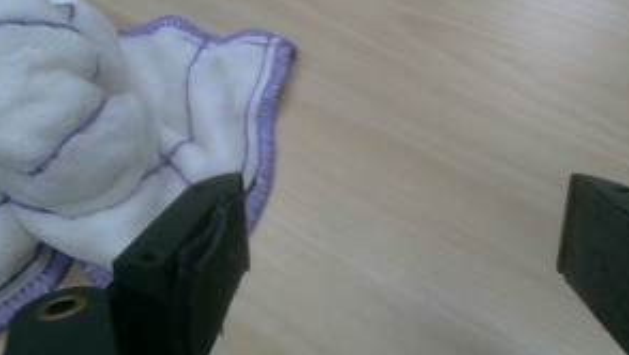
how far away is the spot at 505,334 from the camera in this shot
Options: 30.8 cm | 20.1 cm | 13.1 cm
13.1 cm
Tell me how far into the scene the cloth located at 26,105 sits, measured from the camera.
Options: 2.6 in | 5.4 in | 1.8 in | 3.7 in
5.4 in
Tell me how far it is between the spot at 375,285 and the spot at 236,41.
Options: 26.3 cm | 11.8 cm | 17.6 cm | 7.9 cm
11.8 cm
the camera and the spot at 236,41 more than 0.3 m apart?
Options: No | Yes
No
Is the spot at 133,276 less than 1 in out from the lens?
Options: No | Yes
No
